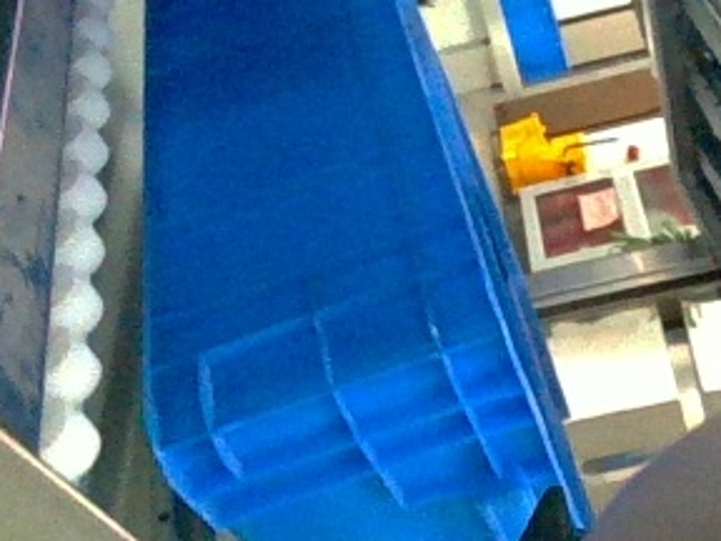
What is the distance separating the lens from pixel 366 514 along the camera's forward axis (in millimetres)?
488

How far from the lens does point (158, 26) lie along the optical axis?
0.668 m

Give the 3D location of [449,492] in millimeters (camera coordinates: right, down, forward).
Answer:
(42, 104, 472)

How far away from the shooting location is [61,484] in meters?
0.324

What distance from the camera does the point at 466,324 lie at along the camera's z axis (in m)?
0.422

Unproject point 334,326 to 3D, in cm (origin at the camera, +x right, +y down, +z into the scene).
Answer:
(-1.0, 2.5, 44.6)

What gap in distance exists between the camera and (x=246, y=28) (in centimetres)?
63.6

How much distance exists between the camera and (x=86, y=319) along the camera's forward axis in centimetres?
44.5

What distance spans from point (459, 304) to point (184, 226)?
0.161 meters

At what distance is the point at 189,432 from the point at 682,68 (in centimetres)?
104.8

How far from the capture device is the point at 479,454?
0.464 meters

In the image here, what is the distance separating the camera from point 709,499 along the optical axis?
79mm

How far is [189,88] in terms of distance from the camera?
610 mm

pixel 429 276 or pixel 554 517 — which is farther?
pixel 429 276

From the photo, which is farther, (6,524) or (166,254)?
(166,254)

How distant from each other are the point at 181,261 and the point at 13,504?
0.195 metres

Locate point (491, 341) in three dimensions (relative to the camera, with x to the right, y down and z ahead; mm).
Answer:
(55, 30, 416)

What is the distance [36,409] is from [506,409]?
0.197 metres

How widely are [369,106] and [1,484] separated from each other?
0.293 metres

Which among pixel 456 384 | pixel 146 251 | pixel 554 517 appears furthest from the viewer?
pixel 146 251

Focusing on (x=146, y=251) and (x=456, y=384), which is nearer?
(x=456, y=384)

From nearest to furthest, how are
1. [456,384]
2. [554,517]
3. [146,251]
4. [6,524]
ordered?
[554,517], [6,524], [456,384], [146,251]

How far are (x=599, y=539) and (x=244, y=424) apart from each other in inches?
14.00
